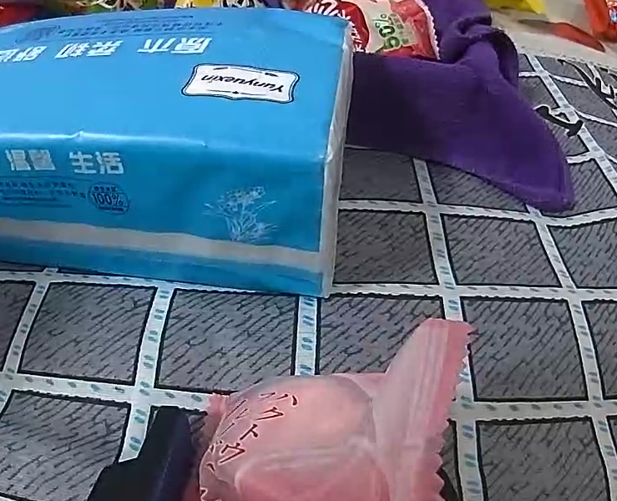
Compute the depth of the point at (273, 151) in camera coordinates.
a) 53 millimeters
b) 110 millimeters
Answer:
b
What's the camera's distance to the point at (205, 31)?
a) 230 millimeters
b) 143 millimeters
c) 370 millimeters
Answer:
b
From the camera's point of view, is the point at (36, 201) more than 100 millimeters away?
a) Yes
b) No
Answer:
a
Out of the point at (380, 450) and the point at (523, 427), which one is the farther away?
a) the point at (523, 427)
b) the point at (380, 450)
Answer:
a
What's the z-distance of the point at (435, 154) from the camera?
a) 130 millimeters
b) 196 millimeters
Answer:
b
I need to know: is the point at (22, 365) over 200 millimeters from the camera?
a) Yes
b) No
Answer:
b
